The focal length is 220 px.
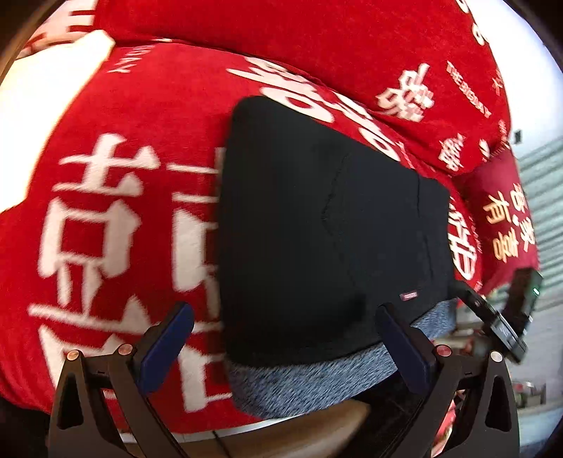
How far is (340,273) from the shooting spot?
0.393 feet

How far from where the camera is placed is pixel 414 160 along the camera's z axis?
0.53 meters

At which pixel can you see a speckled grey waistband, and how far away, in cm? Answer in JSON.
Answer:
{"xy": [303, 384], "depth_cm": 9.9}

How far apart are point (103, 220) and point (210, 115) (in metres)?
0.14

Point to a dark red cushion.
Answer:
(503, 218)

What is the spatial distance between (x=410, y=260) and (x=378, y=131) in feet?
1.28

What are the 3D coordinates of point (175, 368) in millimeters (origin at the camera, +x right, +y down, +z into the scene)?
(-70, 83, 111)

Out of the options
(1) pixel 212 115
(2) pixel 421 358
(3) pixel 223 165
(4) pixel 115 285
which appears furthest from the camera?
(1) pixel 212 115

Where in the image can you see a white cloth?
(42, 116)

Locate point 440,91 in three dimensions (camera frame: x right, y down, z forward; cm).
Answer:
(43.0, -40.7, 36.9)

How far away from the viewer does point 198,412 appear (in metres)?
0.11

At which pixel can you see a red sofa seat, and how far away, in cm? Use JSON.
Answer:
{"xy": [141, 197], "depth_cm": 12.5}

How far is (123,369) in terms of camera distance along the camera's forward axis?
51 mm

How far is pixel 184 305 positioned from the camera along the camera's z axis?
9.9 cm

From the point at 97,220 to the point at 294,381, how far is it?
15.5 cm

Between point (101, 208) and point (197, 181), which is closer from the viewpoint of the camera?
point (101, 208)

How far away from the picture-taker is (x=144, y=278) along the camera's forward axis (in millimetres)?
114

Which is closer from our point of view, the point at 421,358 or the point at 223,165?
the point at 421,358

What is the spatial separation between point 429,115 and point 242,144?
61.0 cm

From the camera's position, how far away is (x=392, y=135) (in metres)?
0.47

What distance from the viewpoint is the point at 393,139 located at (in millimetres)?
469
